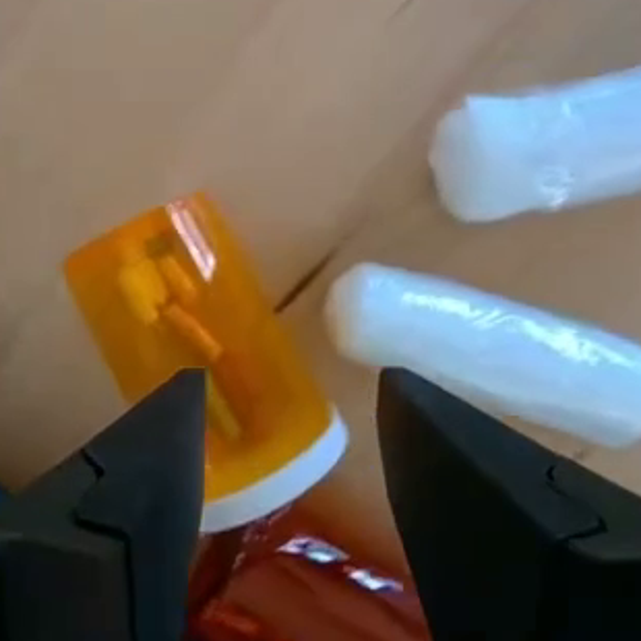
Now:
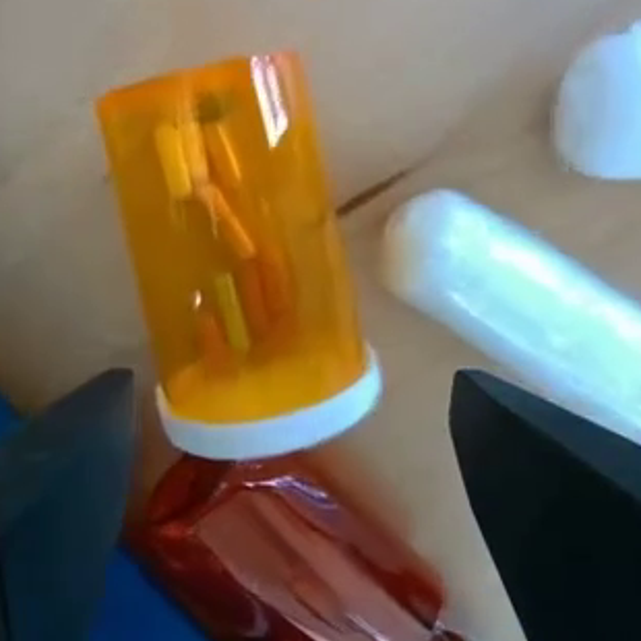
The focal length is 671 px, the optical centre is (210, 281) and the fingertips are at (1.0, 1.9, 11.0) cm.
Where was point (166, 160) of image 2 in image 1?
[130, 296]
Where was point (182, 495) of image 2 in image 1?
[214, 572]
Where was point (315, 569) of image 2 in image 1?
[354, 623]
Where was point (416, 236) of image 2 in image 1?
[347, 308]
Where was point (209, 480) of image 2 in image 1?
[229, 553]
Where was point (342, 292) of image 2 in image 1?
[291, 368]
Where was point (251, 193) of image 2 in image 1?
[206, 305]
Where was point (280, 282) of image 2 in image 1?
[249, 371]
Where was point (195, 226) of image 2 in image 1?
[166, 344]
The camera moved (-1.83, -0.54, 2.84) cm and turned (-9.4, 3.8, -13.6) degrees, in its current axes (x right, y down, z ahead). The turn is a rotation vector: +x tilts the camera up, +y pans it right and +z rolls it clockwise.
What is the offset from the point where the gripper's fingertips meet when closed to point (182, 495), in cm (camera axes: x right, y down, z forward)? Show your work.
Same point in image 1: (214, 572)
Lens distortion: small
Without the rotation = (214, 572) rotated by (9.4, -3.8, 13.6) degrees = (118, 439)
Shift in x = 118 − 182 = -64 px
Pixels from centre = 118 − 210 = -92 px
Depth = (focal length × move right − pixels from centre × move ahead) ÷ shift = (671 × (-1.83) − (-92) × 2.84) ÷ (-64) = (-1227.93 − (-261.28)) ÷ (-64) = -966.65 ÷ (-64) = 15.1 cm
Right of the camera = (x − centre x) × depth ÷ focal length = (182 − 210) × 15.1 ÷ 671 = -0.6 cm
Down from the camera = (y − centre y) × depth ÷ focal length = (495 − 281) × 15.1 ÷ 671 = 4.8 cm
From the fingertips = (right, down, depth) − fingertips = (-0.6, 4.8, 15.1) − (1.0, 1.9, 11.0) = (-1.6, 2.9, 4.1) cm
Between the fingers? no
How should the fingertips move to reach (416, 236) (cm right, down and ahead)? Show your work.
Same point in image 1: (347, 308)
Lens distortion: small
Without the rotation = (347, 308) rotated by (9.4, -3.8, 13.6) degrees = (305, 225)
Shift in x = 305 − 416 = -111 px
Pixels from centre = 305 − 210 = 95 px
Depth = (focal length × move right − pixels from centre × move ahead) ÷ shift = (671 × (-1.83) − 95 × 2.84) ÷ (-111) = (-1227.93 − 269.8) ÷ (-111) = -1497.73 ÷ (-111) = 13.5 cm
Right of the camera = (x − centre x) × depth ÷ focal length = (416 − 210) × 13.5 ÷ 671 = 4.1 cm
Down from the camera = (y − centre y) × depth ÷ focal length = (236 − 281) × 13.5 ÷ 671 = -0.9 cm
From the fingertips = (right, down, depth) − fingertips = (4.1, -0.9, 13.5) − (1.0, 1.9, 11.0) = (3.1, -2.8, 2.5) cm
Between the fingers? no
